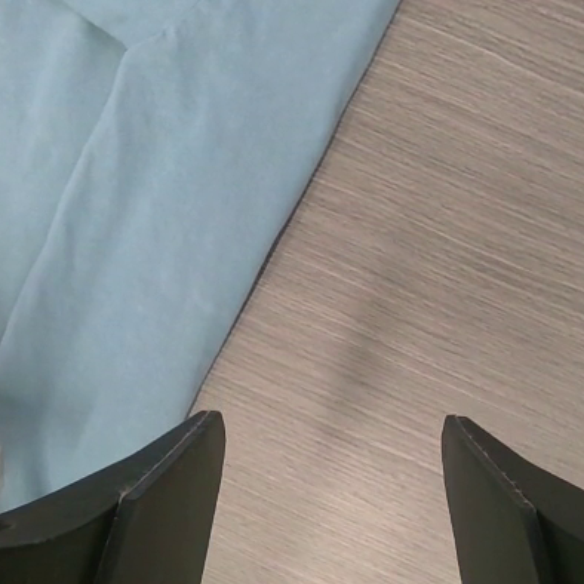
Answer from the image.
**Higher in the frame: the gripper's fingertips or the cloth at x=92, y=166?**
The cloth at x=92, y=166.

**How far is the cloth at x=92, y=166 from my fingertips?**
25.8 centimetres.

